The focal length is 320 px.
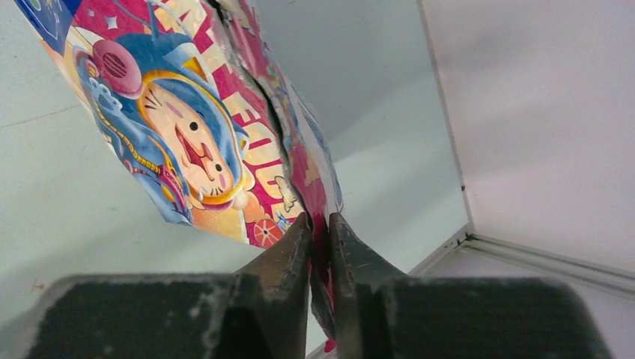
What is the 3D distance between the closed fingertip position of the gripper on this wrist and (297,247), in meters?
0.05

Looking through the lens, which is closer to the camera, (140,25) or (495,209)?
(140,25)

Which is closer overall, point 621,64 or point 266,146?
point 266,146

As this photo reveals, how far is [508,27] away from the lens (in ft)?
1.53

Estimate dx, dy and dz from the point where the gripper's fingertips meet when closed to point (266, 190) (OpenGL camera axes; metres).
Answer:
(-0.027, 0.013, -0.019)

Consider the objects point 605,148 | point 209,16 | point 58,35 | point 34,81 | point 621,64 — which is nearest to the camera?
point 209,16

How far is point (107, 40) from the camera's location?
163mm

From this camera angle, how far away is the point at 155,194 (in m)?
0.23

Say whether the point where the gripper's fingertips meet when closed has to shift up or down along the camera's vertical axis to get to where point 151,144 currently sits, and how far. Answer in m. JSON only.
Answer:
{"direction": "up", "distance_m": 0.041}

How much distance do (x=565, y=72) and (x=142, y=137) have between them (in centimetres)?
52.0

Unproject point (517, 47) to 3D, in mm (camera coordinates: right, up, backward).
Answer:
(290, 195, -470)

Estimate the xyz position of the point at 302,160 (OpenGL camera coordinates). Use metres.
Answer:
(-0.007, 0.008, -0.131)

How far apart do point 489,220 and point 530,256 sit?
0.10m

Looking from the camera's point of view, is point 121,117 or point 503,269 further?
point 503,269

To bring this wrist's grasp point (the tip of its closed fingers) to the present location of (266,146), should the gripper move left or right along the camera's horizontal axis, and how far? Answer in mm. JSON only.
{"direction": "left", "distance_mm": 24}

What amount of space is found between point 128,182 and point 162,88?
22.2cm

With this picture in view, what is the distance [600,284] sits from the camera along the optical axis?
1.603 feet

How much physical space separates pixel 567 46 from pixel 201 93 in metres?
0.49

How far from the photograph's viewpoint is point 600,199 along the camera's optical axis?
0.47m

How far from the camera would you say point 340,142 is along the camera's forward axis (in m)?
0.48

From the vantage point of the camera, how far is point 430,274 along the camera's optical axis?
63.4 cm

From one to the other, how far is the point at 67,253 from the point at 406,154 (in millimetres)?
482

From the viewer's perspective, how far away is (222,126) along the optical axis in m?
0.16

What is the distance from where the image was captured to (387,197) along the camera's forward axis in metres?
0.54

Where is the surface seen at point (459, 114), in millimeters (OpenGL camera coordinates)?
(257, 122, -594)

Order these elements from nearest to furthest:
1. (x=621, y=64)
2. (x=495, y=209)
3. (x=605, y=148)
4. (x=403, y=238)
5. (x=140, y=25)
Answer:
(x=140, y=25) → (x=621, y=64) → (x=605, y=148) → (x=403, y=238) → (x=495, y=209)

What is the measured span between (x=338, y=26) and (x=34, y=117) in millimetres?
376
